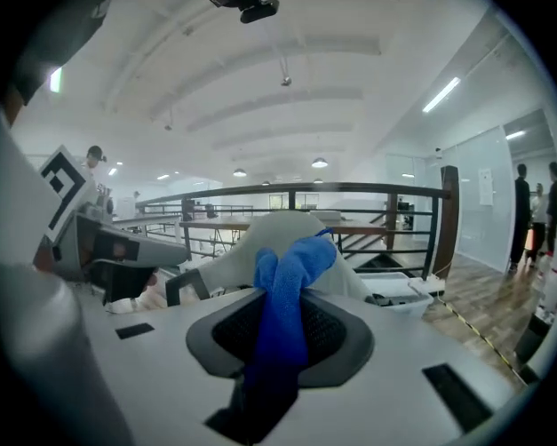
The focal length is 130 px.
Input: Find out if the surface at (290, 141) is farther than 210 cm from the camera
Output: yes
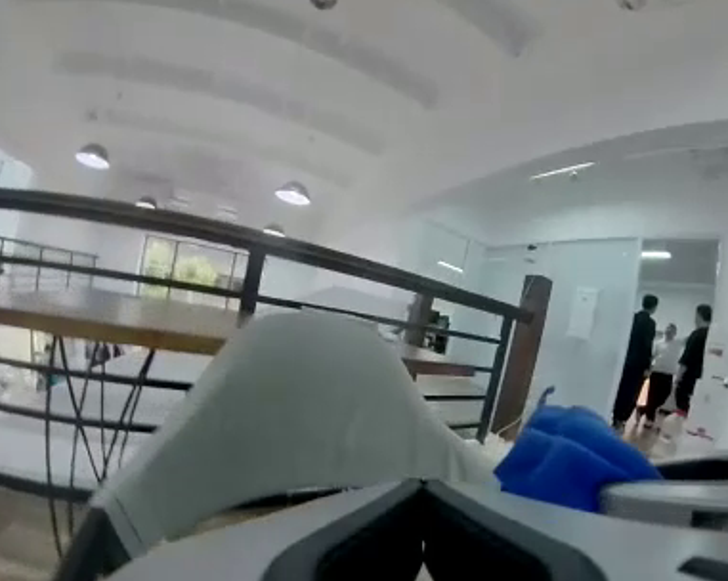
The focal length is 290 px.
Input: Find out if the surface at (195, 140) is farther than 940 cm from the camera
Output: no
